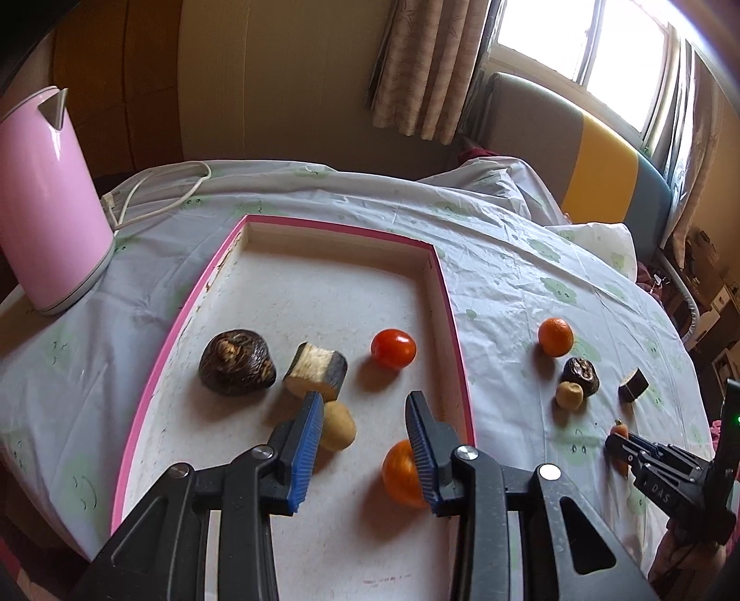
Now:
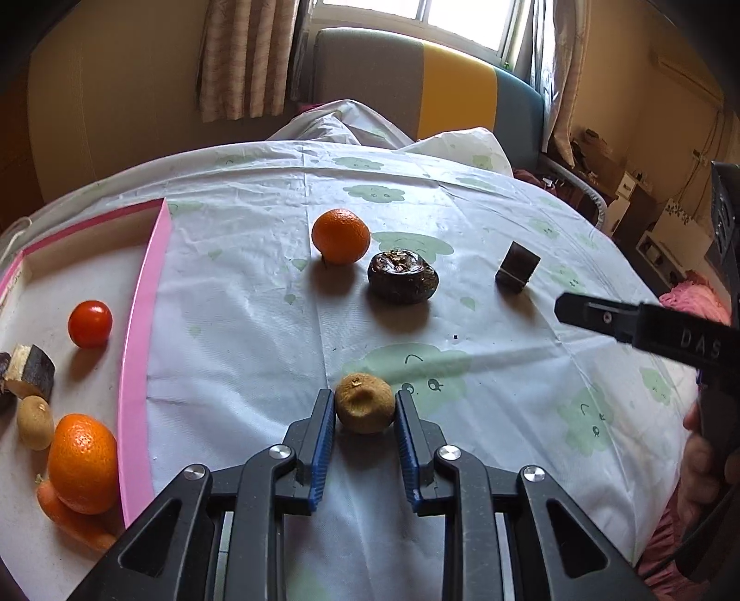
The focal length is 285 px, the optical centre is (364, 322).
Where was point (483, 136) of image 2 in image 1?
[623, 235]
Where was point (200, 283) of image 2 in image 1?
[467, 339]
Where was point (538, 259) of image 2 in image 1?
[647, 384]
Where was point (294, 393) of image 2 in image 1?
[528, 437]
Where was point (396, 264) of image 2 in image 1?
[583, 371]
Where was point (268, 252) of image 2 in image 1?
[506, 328]
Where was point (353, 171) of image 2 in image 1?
[544, 260]
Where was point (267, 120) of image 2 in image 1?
[433, 145]
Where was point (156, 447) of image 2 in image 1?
hidden
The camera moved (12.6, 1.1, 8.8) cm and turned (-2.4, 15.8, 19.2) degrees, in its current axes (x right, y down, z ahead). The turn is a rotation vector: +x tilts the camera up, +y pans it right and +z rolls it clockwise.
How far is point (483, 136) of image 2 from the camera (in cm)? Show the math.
In image 1: (623, 235)
Lens distortion: too large to triangulate
Depth by eye ≈ 54.2 cm
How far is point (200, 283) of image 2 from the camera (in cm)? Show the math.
In image 1: (467, 339)
Lens distortion: too large to triangulate
Depth by eye ≈ 16.0 cm
